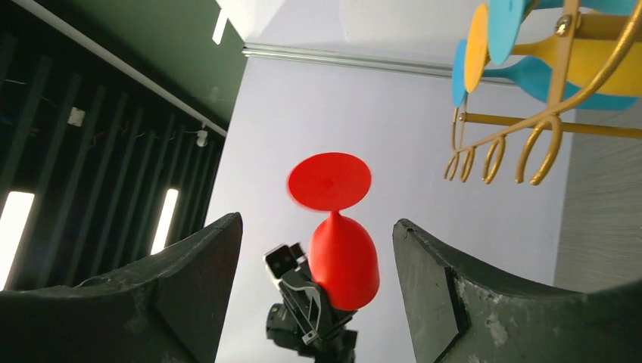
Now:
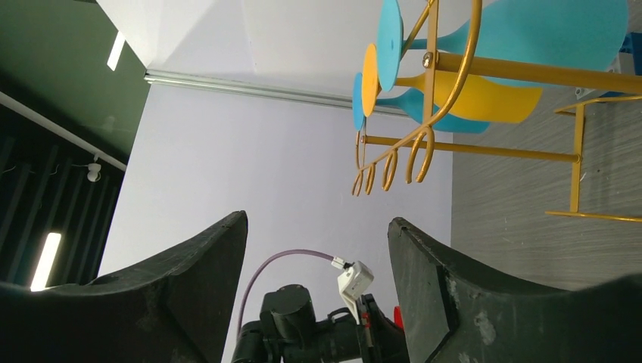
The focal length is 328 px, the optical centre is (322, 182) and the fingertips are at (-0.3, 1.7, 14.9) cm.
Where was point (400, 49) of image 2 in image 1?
[522, 10]
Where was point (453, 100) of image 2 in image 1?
[601, 80]
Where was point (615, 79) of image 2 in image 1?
out of view
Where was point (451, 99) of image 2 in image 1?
[599, 79]
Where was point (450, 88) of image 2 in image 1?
[598, 64]
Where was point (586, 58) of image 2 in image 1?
out of view
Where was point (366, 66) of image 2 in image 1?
[472, 32]
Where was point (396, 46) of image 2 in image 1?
[516, 7]
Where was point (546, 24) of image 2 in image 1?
out of view
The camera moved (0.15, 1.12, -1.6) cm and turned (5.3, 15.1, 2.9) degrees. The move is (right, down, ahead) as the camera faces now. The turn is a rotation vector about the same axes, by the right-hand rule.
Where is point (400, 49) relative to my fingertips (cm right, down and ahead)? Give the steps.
Match in image 1: (522, 10)
Lens distortion: small
Corrected for the turn = (522, 10) rotated by (-5.3, -15.1, -2.9) degrees = (406, 56)
Parallax in y = 56 - 49 = 7 px, too small to triangulate
Depth by eye ≈ 24.1 cm
Right of the camera = (x - centre x) · depth / focal length = (400 - 322) · 24.1 / 328 = 5.7 cm
Down from the camera = (y - centre y) · depth / focal length = (49 - 182) · 24.1 / 328 = -9.8 cm
Offset = (right, down, depth) - fingertips = (5.7, -9.8, 24.1) - (-0.3, 1.7, 14.9) = (6.0, -11.5, 9.2) cm
Is that point where the fingertips would close? no
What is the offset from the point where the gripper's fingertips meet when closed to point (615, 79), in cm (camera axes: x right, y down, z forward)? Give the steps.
Match in image 1: out of view, so can't triangulate
Depth by eye ≈ 19.8 cm
Right of the camera ≈ 17.9 cm
Down from the camera ≈ -6.3 cm
Offset = (right, down, depth) - fingertips = (17.9, -6.3, 19.8) - (-0.3, 1.7, 14.9) = (18.2, -8.0, 4.9) cm
Is that point where the fingertips would close? no
